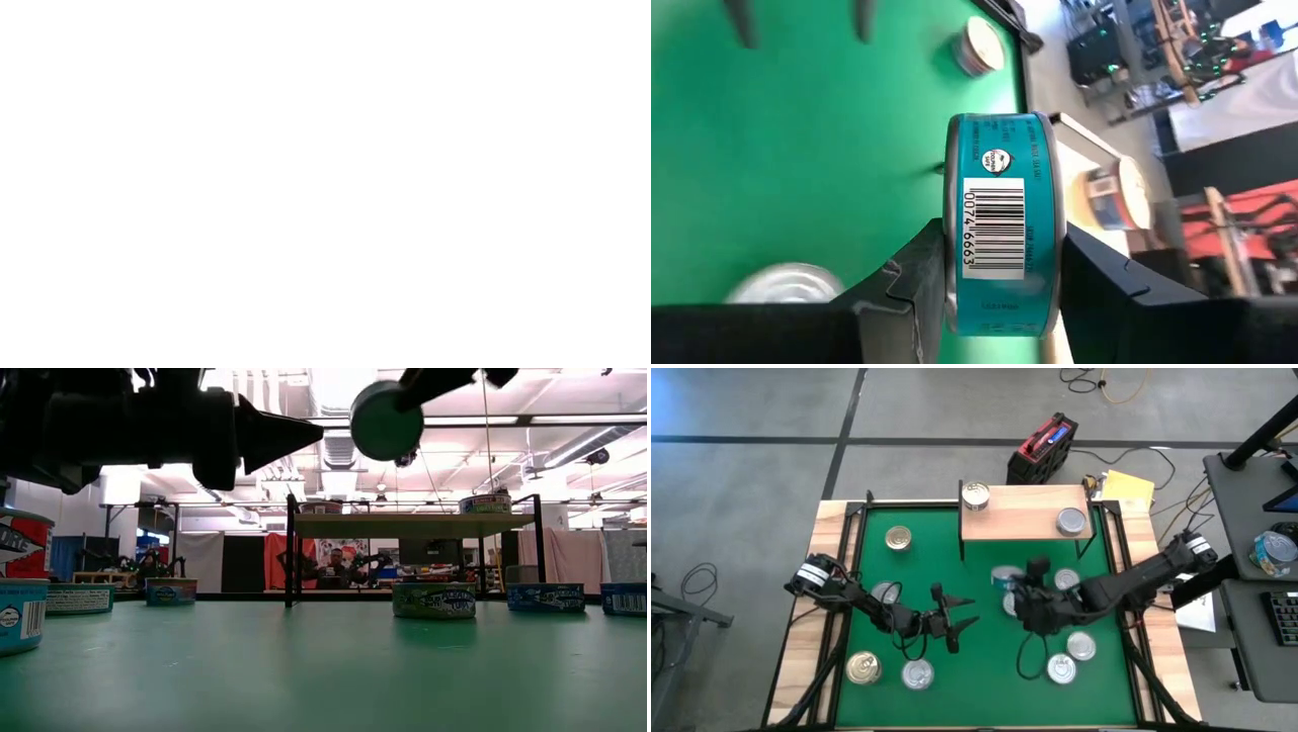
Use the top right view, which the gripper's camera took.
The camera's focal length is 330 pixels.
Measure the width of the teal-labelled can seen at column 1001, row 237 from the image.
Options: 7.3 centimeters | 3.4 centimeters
3.4 centimeters
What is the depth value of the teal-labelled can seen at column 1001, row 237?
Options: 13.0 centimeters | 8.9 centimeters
8.9 centimeters
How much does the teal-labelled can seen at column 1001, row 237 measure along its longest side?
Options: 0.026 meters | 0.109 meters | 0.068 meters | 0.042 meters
0.068 meters
